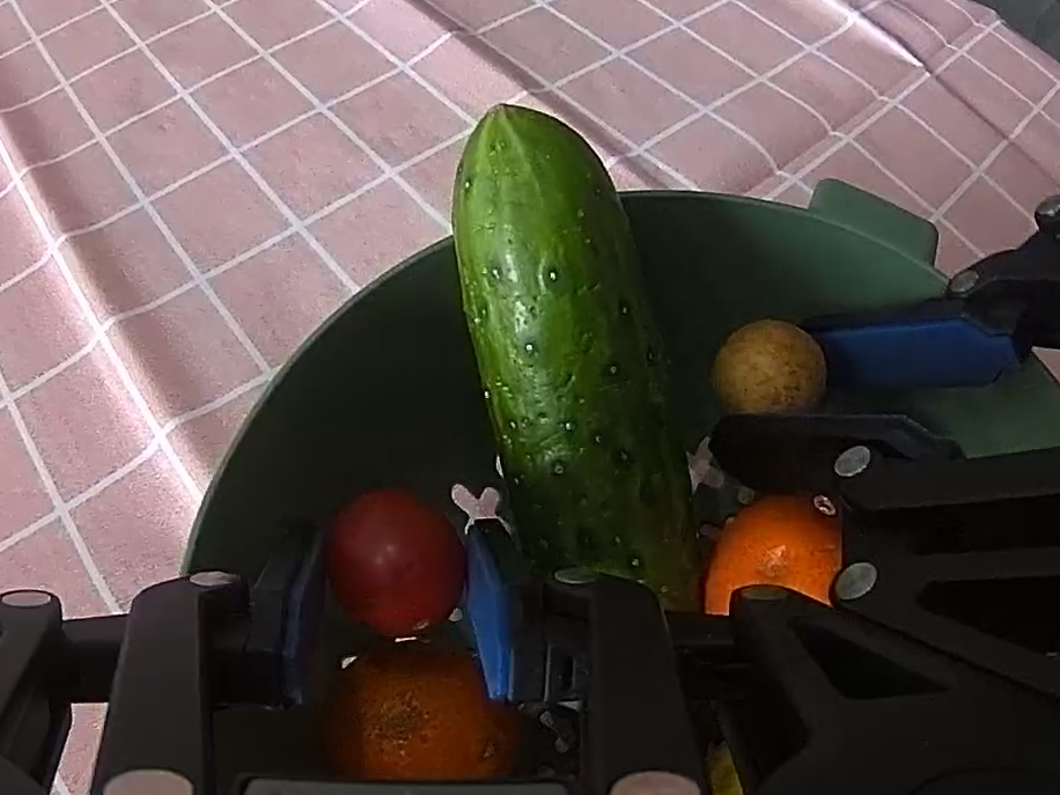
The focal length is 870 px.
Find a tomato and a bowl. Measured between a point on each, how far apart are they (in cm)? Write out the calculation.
Tomato: pixel (394, 560), depth ≈ 15.2 cm
Bowl: pixel (746, 269), depth ≈ 19.3 cm
Gap across the image ≈ 10.0 cm
Depth gap = 19.3 - 15.2 = 4.1 cm
Straight-line distance = sqrt(gap across the image^2 + depth gap^2) = sqrt(10.0^2 + 4.1^2) = 10.8 cm
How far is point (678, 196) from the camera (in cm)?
18.5
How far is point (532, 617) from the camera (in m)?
0.11
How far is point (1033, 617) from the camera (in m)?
0.08
